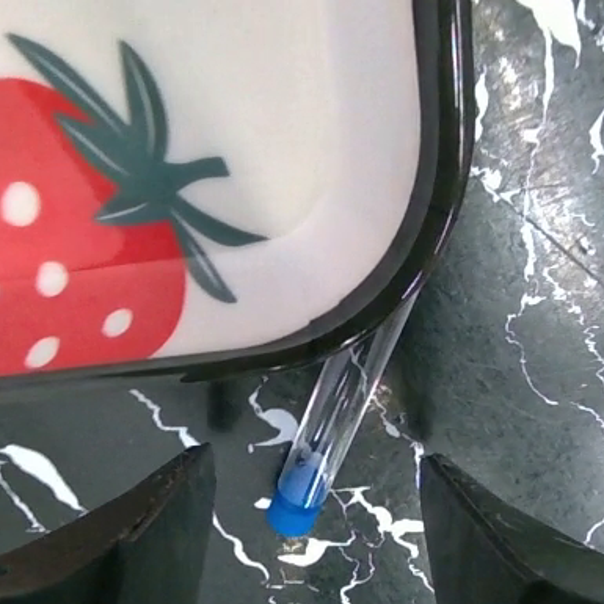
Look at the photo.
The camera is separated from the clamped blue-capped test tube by 15 cm.
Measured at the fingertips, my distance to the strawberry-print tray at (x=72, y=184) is 8 cm.
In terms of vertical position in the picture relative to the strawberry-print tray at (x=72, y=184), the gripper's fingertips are further down.
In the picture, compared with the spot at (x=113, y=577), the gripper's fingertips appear higher.
